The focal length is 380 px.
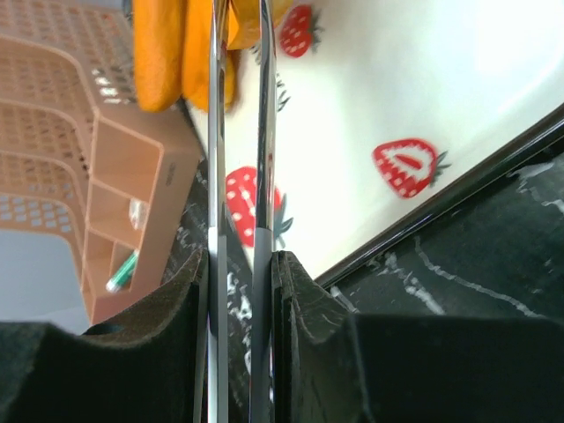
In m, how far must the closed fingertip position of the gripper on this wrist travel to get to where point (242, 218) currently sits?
0.17

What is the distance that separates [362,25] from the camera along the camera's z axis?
21.1cm

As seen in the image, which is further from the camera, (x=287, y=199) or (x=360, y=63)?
(x=287, y=199)

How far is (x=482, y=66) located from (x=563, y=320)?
108 mm

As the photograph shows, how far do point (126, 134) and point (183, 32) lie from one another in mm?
118

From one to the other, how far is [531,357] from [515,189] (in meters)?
0.15

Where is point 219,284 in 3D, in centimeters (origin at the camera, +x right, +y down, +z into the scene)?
(-2.1, 2.5, 12.8)

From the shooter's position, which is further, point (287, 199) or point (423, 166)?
point (287, 199)

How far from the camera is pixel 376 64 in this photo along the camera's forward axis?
207 millimetres

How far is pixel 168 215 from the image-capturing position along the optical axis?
43.3 centimetres

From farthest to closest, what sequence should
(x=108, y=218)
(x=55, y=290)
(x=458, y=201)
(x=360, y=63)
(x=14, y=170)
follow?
(x=55, y=290), (x=14, y=170), (x=108, y=218), (x=360, y=63), (x=458, y=201)

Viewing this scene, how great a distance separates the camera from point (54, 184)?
1.870ft

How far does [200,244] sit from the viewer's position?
0.41 metres

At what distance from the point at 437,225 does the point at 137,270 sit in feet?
1.30

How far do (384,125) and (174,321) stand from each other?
0.541ft

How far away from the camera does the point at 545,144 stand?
14.2 centimetres

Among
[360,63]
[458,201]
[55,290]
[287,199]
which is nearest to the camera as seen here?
[458,201]

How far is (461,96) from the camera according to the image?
17.3cm

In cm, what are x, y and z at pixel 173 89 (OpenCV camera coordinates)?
(-9.8, -11.0, 34.0)

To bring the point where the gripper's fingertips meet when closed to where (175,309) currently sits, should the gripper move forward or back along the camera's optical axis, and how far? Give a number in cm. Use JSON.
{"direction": "back", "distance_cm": 6.5}

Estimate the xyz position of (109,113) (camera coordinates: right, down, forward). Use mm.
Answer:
(-169, -96, 366)

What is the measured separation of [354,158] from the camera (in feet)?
0.74

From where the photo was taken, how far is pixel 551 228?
154mm

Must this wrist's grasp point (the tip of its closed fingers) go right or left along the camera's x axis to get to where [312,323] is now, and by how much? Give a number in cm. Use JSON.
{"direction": "right", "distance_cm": 2.1}

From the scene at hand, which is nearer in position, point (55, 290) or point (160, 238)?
point (160, 238)

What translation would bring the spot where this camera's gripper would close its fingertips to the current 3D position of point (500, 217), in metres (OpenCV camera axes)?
(0.109, -0.016, 0.021)

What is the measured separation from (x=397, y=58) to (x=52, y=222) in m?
0.62
